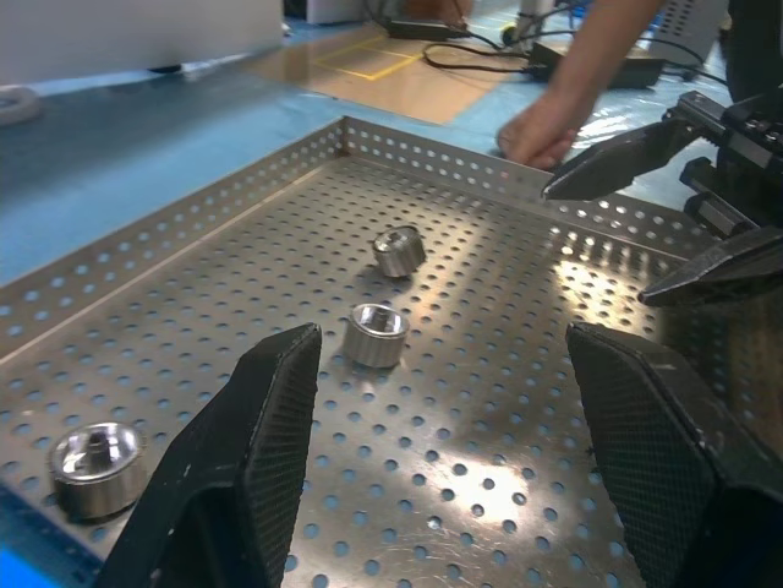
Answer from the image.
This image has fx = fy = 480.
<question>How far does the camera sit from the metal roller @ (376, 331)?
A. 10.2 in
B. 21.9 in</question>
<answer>A. 10.2 in</answer>
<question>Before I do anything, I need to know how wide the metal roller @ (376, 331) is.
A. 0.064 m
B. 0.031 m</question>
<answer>B. 0.031 m</answer>
